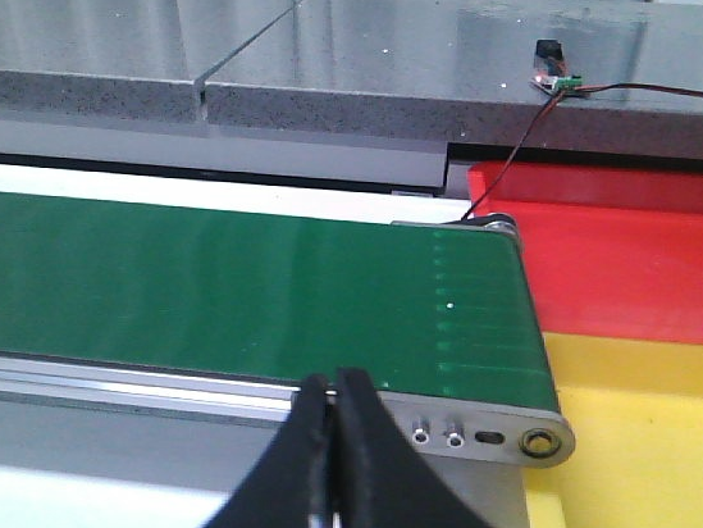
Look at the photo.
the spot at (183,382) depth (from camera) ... 27 cm
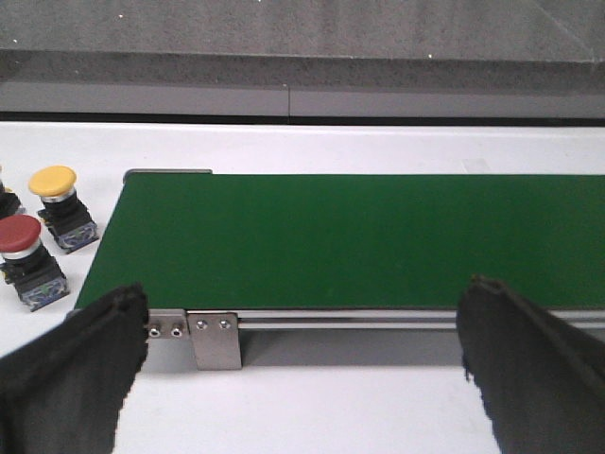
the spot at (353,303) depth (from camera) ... 32 cm
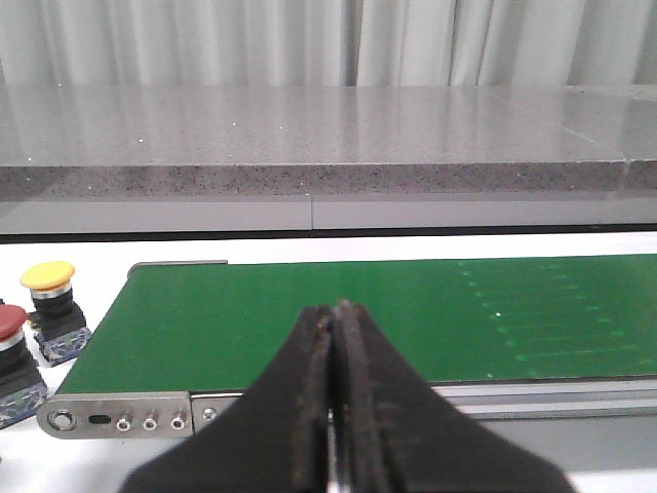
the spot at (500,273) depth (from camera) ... 40 cm
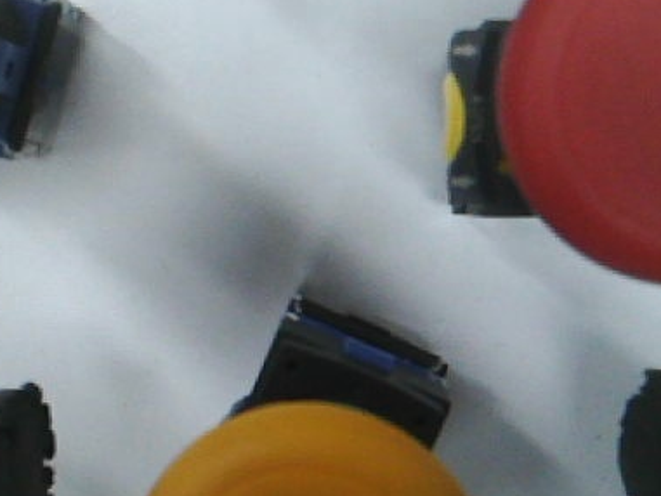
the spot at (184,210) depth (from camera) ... 16 cm
